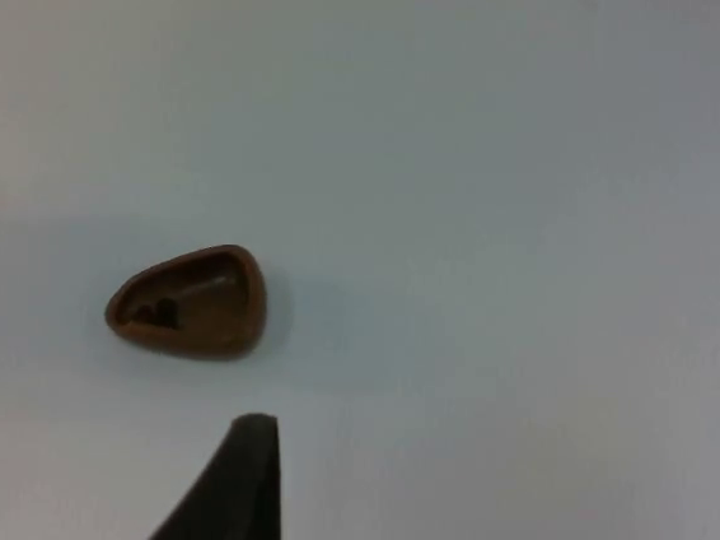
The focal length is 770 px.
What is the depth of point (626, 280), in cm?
47.6
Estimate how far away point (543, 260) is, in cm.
48.9
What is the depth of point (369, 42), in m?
0.649
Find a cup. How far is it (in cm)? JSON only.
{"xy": [188, 301], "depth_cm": 47.4}
